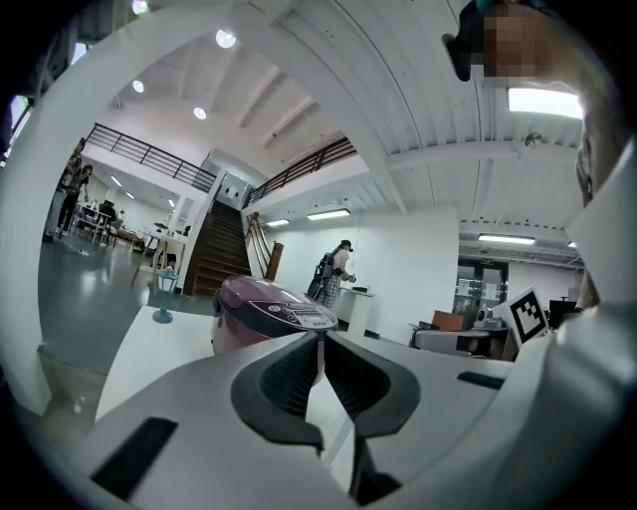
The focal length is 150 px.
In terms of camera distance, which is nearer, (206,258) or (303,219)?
(206,258)

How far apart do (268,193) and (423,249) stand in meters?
4.534

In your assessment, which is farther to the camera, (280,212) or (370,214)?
(280,212)

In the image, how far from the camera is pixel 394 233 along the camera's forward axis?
8.968 feet

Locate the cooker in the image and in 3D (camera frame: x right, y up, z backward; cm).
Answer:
(261, 307), at (-10.0, -8.8, -24.9)

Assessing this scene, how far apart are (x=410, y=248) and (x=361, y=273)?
1.058 metres

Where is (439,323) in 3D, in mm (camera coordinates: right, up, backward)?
(1791, -973, -1771)

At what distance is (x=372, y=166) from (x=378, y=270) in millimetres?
1828

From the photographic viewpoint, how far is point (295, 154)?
641.2 cm

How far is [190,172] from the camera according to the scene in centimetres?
454.6

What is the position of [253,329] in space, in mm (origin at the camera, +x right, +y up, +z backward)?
(-109, -121, -228)

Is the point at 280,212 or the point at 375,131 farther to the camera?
the point at 280,212

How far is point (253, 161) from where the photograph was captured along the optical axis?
6.042 metres

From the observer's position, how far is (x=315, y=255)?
13.197 feet

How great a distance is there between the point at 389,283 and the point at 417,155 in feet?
6.758

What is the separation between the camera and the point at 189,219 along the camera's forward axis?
3332 mm

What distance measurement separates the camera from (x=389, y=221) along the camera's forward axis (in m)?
2.854

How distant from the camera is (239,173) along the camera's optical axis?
21.383 feet
